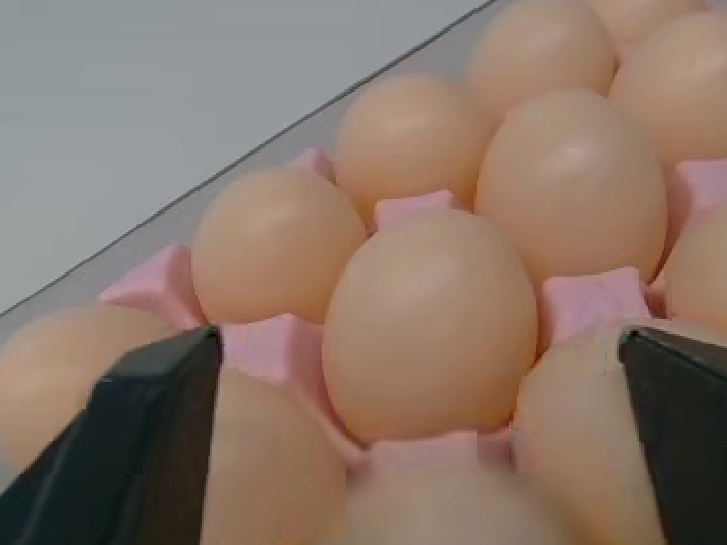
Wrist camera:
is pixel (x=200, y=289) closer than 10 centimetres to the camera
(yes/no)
No.
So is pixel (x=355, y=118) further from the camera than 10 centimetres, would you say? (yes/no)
Yes.
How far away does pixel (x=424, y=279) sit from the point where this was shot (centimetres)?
13.4 centimetres.
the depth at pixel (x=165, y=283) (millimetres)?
167 millimetres.
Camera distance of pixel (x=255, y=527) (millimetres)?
112 millimetres.
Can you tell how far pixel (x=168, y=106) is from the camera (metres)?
0.301 metres.
